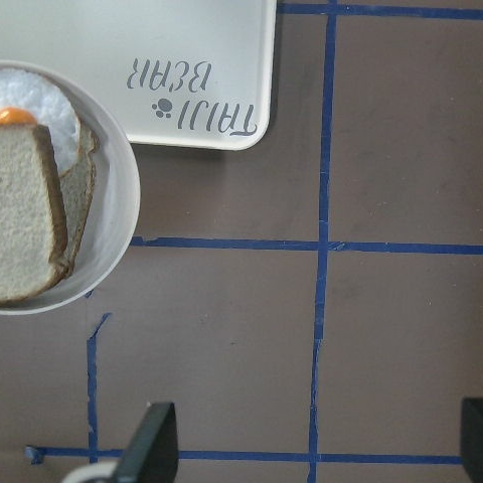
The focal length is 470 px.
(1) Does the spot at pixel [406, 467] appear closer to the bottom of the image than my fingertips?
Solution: yes
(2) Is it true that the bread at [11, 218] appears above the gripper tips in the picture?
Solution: yes
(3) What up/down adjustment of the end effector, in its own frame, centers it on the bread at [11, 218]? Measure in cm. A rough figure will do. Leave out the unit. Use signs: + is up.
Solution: 5
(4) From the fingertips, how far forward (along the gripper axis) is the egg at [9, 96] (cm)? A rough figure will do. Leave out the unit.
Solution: 19
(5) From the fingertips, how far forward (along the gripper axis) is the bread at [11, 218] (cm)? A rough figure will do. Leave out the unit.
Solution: 18
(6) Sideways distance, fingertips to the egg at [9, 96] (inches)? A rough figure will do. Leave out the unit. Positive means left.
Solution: 8
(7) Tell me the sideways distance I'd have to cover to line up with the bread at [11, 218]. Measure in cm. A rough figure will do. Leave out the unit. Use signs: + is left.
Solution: 20
